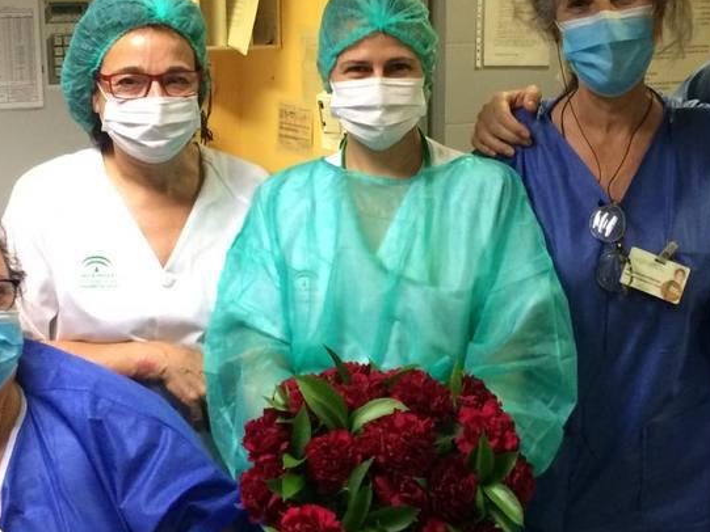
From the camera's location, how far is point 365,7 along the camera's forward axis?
185cm

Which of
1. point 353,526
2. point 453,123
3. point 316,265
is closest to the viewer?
point 353,526

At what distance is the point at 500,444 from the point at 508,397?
0.18 metres

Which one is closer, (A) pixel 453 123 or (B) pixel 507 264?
(B) pixel 507 264

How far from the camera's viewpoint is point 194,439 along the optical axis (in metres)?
1.73

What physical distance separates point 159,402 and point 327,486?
0.36 meters

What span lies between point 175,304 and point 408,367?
51 cm

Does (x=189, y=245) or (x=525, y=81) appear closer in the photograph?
(x=189, y=245)

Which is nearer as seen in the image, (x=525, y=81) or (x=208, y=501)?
(x=208, y=501)

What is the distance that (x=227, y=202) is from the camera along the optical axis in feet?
6.75

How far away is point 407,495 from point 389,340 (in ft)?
1.01

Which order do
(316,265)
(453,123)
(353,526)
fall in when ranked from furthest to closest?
(453,123), (316,265), (353,526)

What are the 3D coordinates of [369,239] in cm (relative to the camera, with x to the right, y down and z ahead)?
(2, -4, 178)

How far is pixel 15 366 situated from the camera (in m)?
1.62

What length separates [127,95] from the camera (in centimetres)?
195

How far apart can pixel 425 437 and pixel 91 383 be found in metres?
0.51

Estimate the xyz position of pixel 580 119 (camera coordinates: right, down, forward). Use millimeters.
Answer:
(365, -237, 1976)

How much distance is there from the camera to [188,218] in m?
2.02

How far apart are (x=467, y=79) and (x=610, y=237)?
1.84 metres

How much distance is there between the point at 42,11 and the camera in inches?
107

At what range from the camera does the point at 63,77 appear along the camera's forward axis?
2.04m

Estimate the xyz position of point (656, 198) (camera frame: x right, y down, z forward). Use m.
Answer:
(0.46, -0.10, 1.86)

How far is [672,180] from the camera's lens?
6.16 feet
